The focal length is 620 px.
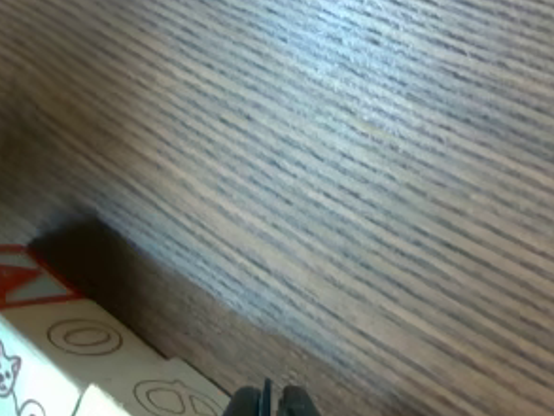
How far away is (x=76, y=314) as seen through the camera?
0.468 feet

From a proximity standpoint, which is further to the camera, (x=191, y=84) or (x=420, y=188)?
(x=191, y=84)

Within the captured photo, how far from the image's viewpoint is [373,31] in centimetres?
12.3

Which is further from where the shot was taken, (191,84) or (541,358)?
(191,84)

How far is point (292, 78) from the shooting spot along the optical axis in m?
0.131

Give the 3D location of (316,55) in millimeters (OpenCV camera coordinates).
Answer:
(8, -32, 129)

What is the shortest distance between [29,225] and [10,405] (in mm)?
57

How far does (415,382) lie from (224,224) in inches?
2.07

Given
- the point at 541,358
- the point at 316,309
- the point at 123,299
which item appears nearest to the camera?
the point at 541,358

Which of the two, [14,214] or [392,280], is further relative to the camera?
[14,214]

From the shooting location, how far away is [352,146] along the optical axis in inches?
4.90

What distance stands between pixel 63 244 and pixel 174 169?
41 millimetres

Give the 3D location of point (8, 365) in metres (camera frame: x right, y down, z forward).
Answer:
(-0.056, 0.033, 0.127)

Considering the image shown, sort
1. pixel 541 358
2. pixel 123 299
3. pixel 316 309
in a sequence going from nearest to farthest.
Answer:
pixel 541 358
pixel 316 309
pixel 123 299

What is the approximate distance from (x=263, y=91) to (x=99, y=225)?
0.057 meters

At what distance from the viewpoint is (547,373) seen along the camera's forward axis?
0.107 m

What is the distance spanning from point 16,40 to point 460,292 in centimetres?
14.0

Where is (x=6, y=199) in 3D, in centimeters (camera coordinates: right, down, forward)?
(-7.7, -0.3, 17.4)

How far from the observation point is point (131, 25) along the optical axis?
15.3 centimetres

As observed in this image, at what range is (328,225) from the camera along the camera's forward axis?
12.7cm

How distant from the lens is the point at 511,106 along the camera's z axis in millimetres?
110

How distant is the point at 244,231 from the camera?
136 millimetres

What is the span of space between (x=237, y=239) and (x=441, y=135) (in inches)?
1.95
